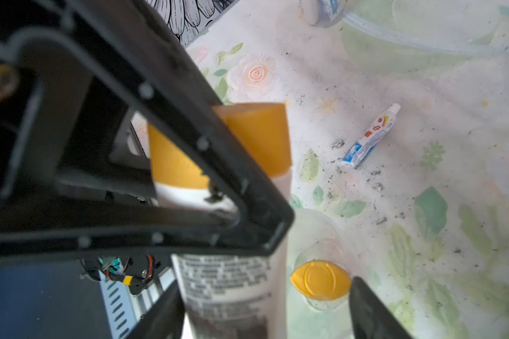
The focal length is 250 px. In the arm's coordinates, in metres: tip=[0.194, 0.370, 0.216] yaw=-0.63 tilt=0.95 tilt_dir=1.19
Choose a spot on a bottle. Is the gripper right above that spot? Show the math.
Bottle: at (225, 283)
Where the gripper would land: (267, 288)
Offset right in the picture ~ -0.002 m
Offset up in the picture ~ 0.002 m
Picture right, in the arm's axes = (cos(yaw), sin(yaw)) = (cos(-0.63), sin(-0.63)) = (0.808, -0.589)
Picture up, in the arm's axes = (-sin(yaw), cos(yaw)) = (0.589, 0.808)
Move = offset right * picture right + offset up * picture up = -0.002 * (0.808, -0.589) + 0.002 * (0.589, 0.808) = (0.000, 0.003) m
New position = tip + move = (0.194, 0.370) + (0.000, 0.003) = (0.194, 0.373) m
Length of the move = sqrt(0.000**2 + 0.003**2) = 0.003 m
Lined up (within 0.02 m)? 0.003 < 0.02, so yes
